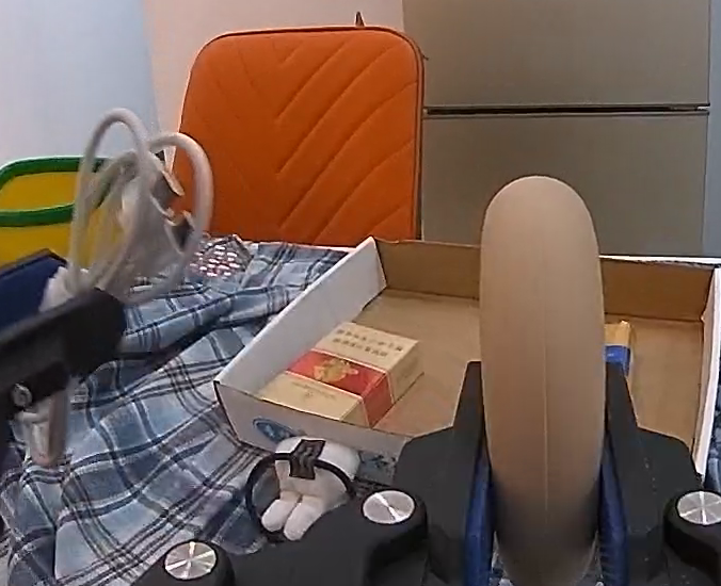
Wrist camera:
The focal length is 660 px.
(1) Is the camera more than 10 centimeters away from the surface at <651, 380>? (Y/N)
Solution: Y.
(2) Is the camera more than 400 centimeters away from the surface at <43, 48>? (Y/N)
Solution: N.
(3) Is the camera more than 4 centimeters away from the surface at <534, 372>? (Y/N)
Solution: Y.
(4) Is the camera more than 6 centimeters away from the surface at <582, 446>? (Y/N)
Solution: Y.
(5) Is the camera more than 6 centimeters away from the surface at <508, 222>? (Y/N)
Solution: Y.
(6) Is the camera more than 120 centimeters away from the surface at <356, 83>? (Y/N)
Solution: N.
